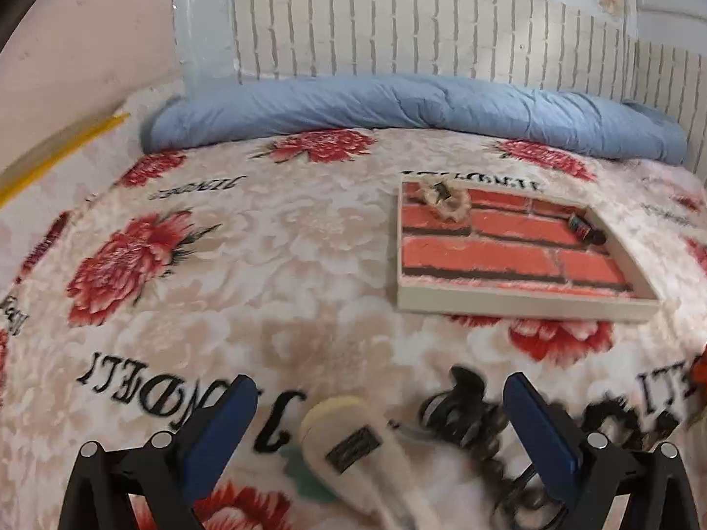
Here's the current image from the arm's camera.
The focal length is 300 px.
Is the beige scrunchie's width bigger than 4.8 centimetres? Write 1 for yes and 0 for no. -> 1
